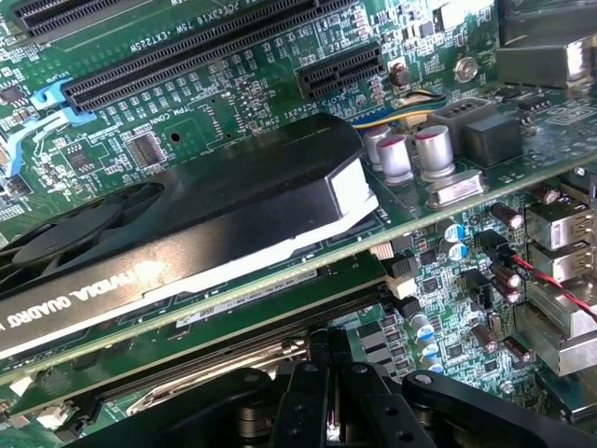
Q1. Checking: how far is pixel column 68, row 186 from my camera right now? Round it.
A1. 0.12 metres.

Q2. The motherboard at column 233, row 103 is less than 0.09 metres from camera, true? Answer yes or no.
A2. No.

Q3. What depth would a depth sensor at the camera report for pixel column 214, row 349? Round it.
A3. 0.16 metres.

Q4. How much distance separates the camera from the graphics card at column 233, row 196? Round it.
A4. 0.06 metres.

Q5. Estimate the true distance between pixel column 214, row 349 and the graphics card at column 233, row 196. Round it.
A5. 0.11 metres.

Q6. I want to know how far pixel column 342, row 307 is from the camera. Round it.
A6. 0.15 metres.

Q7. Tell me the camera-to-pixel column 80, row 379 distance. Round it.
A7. 0.12 metres.

